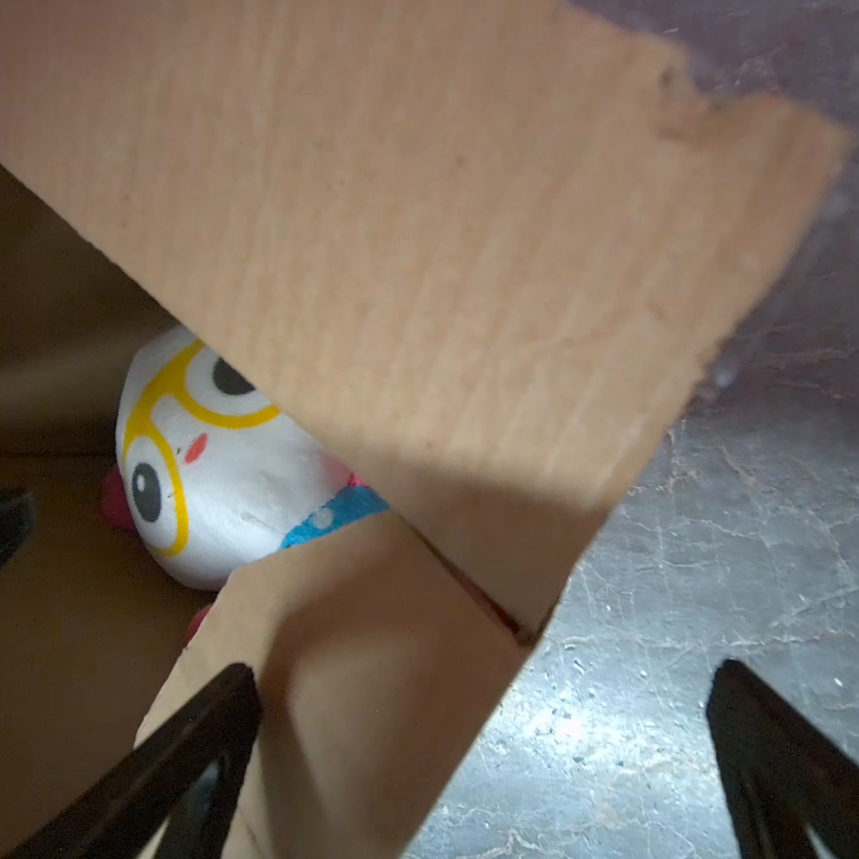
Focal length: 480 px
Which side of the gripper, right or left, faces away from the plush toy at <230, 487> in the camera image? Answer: right
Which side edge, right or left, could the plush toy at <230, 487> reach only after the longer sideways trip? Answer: right
